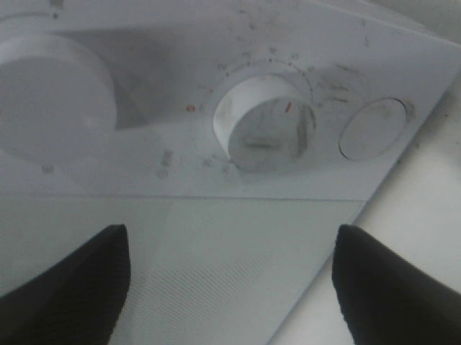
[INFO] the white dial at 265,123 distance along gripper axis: 2 cm.
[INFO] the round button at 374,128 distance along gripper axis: 6 cm.
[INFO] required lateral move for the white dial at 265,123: Right.
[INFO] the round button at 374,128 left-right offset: Right: 7 cm.
